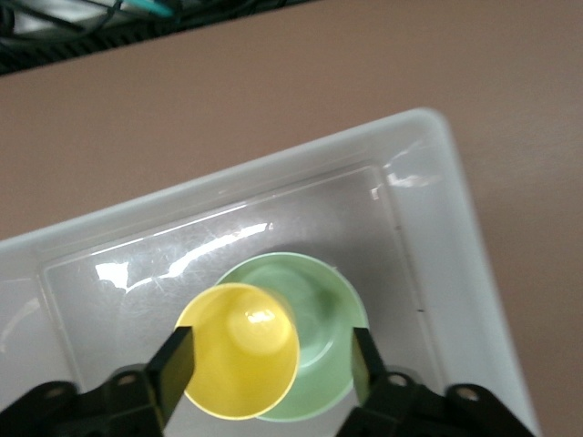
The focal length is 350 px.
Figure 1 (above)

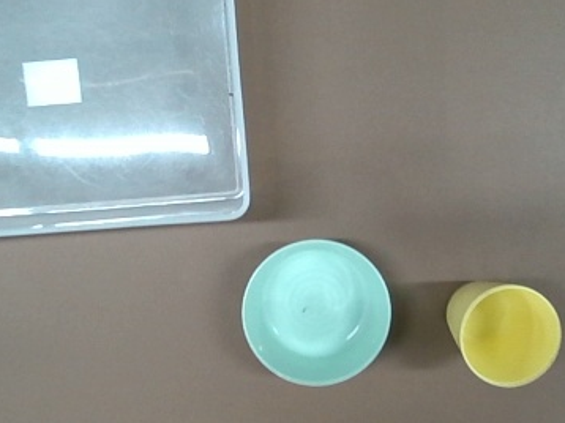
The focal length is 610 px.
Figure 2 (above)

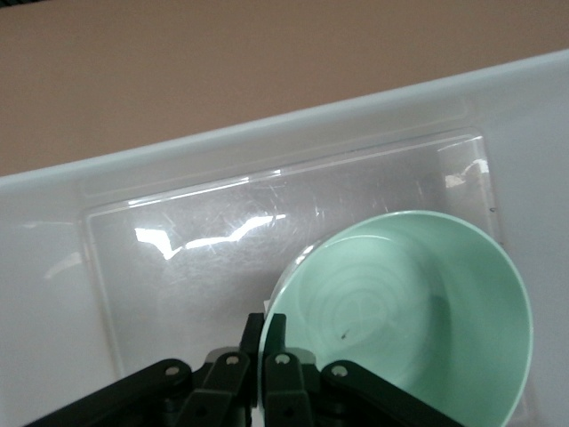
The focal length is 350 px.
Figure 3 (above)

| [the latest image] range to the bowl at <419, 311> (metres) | 0.19 |
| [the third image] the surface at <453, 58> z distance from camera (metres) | 0.24 |
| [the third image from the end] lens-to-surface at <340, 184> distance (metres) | 0.29 |
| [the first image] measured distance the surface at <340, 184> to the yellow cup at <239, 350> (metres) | 0.16 |
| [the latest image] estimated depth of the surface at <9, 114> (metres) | 0.26 |
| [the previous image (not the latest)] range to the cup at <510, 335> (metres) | 0.50 |
